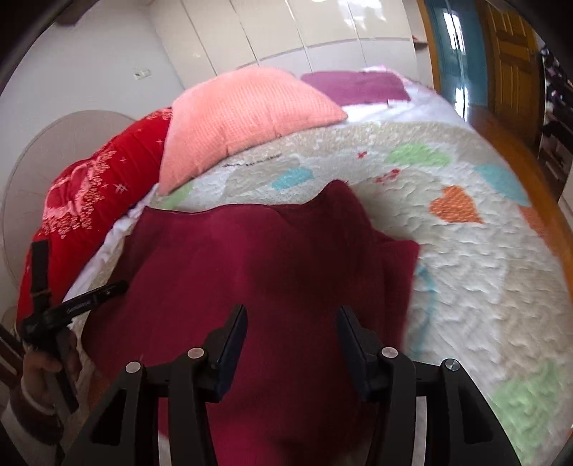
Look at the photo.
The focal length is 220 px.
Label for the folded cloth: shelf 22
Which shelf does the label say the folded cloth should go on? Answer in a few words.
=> Shelf 22
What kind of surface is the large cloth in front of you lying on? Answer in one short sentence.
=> It is lying on a bed with a patterned cover.
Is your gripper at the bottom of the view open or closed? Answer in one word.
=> Open
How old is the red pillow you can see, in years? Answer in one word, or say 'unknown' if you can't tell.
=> Unknown
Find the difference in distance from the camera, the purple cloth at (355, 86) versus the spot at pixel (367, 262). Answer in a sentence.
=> It's 32.0 centimetres deeper.
